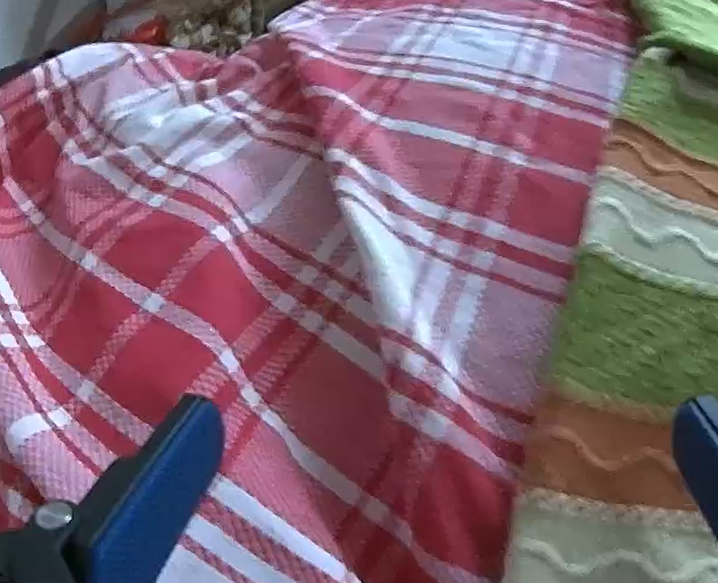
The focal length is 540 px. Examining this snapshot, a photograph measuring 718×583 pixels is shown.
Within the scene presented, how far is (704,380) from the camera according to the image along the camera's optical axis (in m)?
0.15

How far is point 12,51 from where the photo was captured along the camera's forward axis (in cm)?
128.1

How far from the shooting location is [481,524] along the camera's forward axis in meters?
0.15

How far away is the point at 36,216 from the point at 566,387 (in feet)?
0.80

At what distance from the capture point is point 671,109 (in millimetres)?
217

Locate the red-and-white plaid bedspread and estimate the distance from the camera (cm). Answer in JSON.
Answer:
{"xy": [213, 219], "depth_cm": 21.0}

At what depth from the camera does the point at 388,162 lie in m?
0.22

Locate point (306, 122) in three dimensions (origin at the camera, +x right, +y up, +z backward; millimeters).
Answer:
(-27, 80, -250)

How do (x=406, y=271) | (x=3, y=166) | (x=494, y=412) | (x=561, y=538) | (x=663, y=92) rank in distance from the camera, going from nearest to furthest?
(x=561, y=538) → (x=494, y=412) → (x=406, y=271) → (x=663, y=92) → (x=3, y=166)

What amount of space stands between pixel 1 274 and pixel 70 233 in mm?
37

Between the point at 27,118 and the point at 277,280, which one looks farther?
the point at 27,118

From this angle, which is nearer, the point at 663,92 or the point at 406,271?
the point at 406,271

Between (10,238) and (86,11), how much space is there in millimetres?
1695

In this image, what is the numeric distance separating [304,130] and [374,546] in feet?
0.60

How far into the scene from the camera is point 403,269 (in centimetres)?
19.0

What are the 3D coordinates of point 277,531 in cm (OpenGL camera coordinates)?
(-2.5, -6.8, -14.1)

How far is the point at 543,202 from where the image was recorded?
0.674ft

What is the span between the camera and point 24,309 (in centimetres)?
19.0
